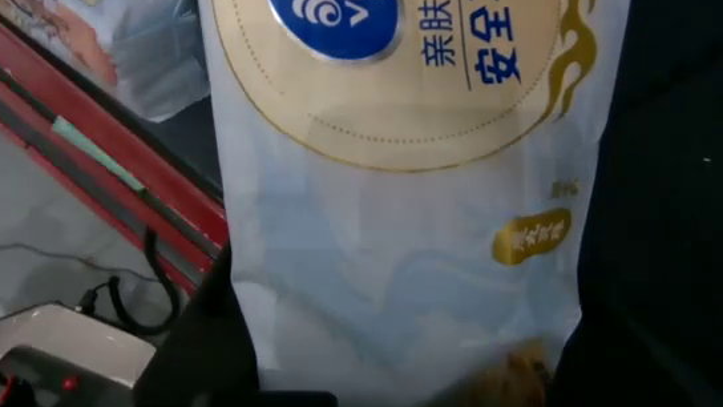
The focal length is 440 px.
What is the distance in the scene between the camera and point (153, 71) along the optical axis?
0.28m

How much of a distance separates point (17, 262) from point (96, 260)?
0.639 feet

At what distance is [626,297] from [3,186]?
1.41 metres

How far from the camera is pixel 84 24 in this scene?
25.0cm

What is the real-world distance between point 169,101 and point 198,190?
6.8cm

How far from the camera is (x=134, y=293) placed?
1122 mm

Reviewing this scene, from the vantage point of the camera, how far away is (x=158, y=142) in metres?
0.32

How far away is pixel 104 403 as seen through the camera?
87.3 cm

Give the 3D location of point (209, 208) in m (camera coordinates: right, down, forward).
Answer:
(-0.115, 0.004, 0.326)

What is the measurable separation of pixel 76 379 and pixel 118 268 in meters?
0.31

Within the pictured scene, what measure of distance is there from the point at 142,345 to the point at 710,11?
1.01 m

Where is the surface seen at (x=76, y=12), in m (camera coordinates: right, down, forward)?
(-0.165, -0.110, 0.248)

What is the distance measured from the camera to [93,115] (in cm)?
33.8

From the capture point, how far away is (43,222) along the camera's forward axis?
1134 mm

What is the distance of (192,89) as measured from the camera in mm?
321

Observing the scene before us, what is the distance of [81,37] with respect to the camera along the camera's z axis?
10.11 inches

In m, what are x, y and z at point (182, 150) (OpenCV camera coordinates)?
(-0.134, -0.039, 0.323)
